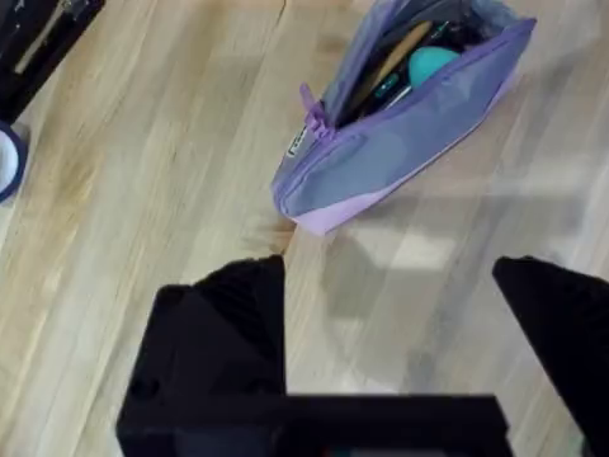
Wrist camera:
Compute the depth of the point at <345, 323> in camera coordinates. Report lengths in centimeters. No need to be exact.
41
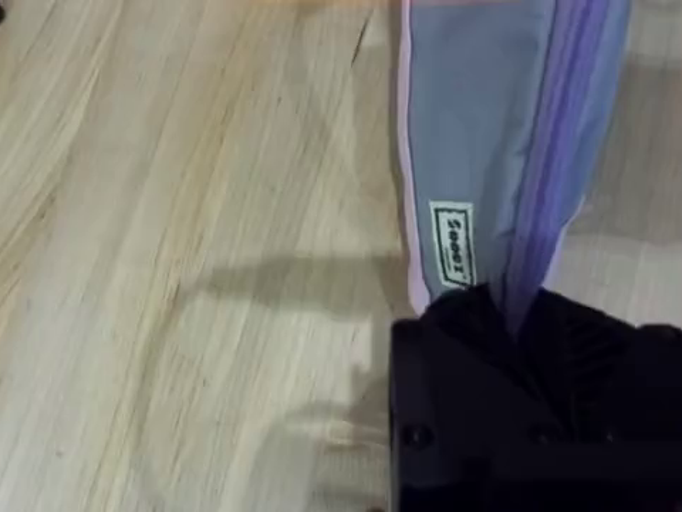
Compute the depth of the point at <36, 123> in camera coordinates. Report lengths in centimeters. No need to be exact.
31
